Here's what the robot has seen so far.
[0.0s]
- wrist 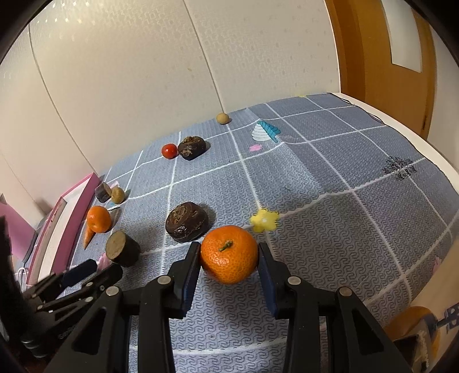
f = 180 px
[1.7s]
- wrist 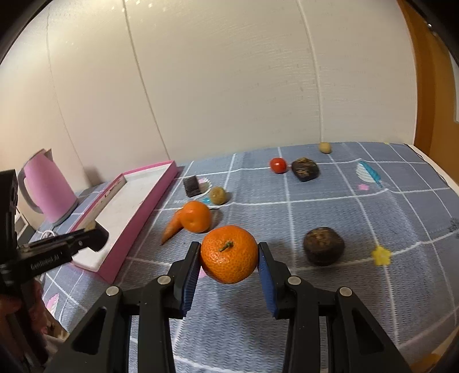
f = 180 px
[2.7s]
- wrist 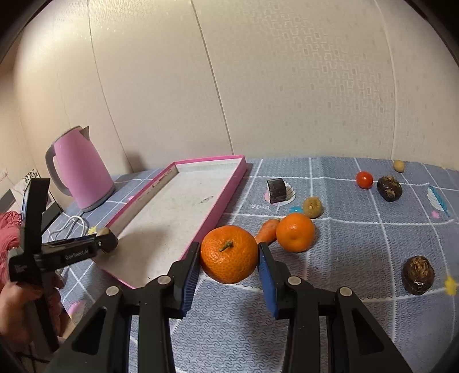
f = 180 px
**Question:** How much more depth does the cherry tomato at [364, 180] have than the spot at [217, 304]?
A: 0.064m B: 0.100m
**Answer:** A

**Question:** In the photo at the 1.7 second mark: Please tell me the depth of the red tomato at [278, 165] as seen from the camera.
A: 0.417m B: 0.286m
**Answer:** B

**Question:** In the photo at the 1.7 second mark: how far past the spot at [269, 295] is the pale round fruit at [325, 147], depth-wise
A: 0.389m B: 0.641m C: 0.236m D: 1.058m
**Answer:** C

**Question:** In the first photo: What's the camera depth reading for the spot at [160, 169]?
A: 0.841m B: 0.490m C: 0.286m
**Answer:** C

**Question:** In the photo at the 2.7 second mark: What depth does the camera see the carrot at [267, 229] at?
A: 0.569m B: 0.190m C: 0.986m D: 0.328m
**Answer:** B

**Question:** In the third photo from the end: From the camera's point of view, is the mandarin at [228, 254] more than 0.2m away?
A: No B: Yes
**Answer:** A

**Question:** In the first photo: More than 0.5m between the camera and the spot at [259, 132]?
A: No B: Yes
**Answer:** A

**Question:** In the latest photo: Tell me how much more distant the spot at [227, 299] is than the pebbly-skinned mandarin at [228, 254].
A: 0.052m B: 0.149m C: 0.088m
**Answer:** A

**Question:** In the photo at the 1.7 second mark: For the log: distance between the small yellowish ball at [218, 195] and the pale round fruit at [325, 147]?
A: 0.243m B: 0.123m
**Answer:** A

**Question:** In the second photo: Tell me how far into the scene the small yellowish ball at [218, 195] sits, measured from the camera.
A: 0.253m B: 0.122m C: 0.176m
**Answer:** A

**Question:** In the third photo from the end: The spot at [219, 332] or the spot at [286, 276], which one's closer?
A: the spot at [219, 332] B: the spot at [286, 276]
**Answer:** B

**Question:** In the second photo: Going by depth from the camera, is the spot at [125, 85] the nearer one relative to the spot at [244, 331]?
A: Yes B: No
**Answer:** B

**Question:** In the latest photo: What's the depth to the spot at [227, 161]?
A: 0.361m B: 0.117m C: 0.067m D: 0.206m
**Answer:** A

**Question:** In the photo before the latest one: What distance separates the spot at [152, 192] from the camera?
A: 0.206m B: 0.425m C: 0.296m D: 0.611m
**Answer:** C

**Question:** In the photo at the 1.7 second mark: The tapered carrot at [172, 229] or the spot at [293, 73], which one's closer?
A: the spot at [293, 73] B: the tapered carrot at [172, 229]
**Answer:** B

